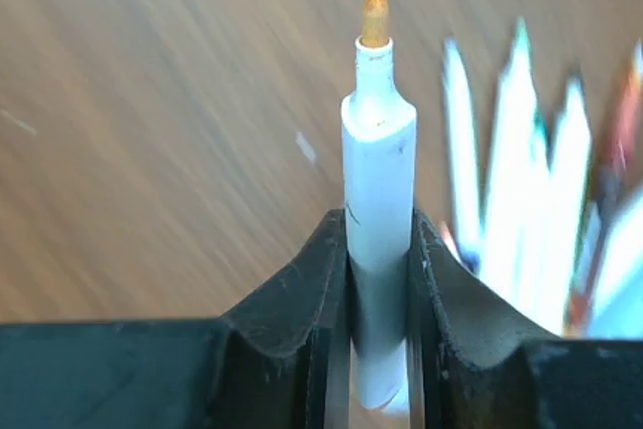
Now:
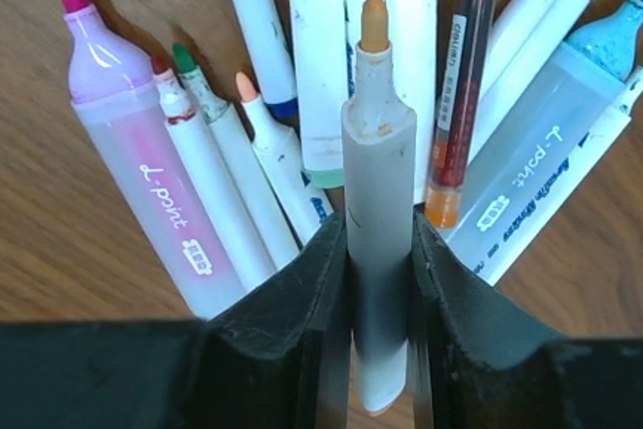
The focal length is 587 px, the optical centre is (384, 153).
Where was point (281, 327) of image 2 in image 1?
on the gripper
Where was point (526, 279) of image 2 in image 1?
hidden
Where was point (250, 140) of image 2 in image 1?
hidden
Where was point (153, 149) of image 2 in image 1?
hidden
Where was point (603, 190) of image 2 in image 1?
out of view
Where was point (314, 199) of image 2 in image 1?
hidden
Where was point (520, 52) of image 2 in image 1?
[630, 241]
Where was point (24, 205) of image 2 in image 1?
hidden
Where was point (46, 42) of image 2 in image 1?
[332, 192]
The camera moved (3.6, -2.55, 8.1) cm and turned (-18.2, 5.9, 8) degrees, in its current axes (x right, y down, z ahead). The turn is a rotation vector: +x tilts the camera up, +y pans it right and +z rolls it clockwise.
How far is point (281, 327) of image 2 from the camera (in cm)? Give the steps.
Match in image 1: it moves with the camera, so can't triangulate
Estimated depth ≈ 7.7 cm
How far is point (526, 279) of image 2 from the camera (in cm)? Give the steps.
Match in image 1: hidden, so can't triangulate
Estimated depth ≈ 20.8 cm
